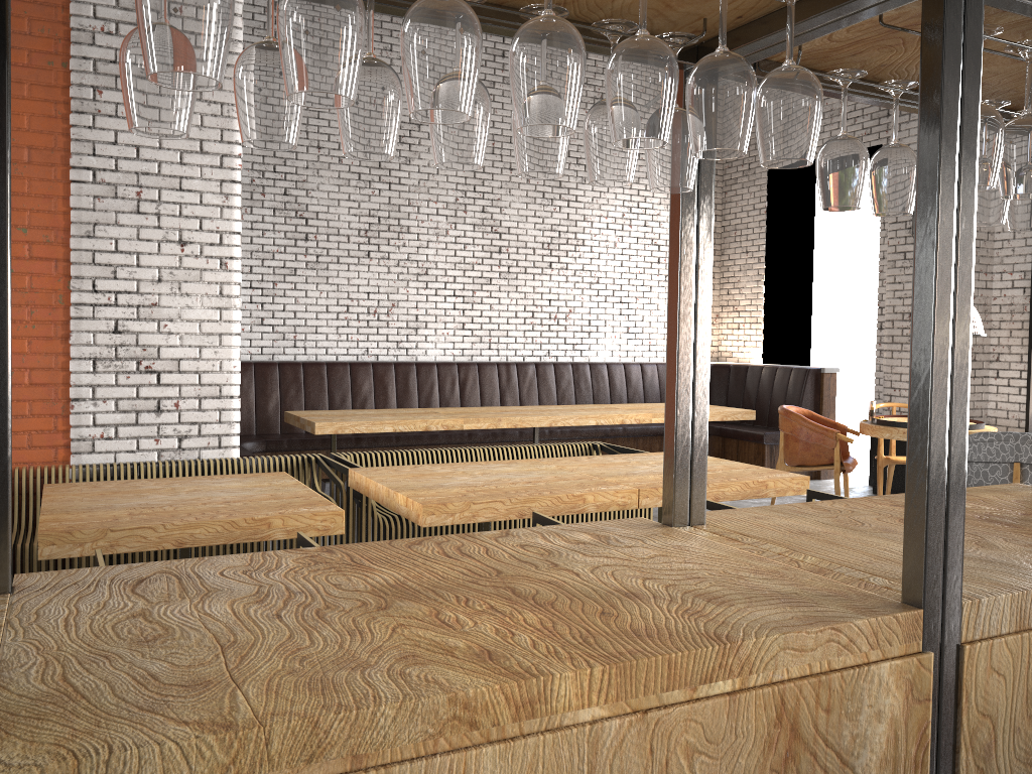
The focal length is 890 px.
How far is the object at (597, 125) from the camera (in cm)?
153.9
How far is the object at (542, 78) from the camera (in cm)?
147.7
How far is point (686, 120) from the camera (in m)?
1.546
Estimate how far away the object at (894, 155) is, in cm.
185.4
